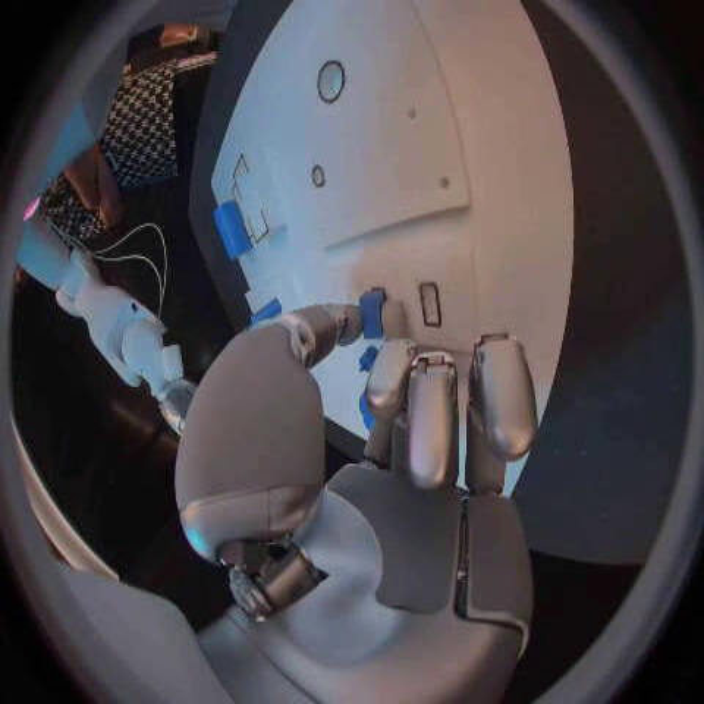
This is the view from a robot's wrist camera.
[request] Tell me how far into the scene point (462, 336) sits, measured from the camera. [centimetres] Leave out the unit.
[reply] 10.8
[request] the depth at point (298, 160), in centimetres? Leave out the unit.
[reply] 11.5
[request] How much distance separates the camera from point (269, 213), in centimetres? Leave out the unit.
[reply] 15.1
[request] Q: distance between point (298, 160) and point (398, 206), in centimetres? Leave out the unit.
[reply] 8.4
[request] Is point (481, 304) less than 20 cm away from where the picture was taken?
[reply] Yes
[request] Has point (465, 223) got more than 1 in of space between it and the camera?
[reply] Yes
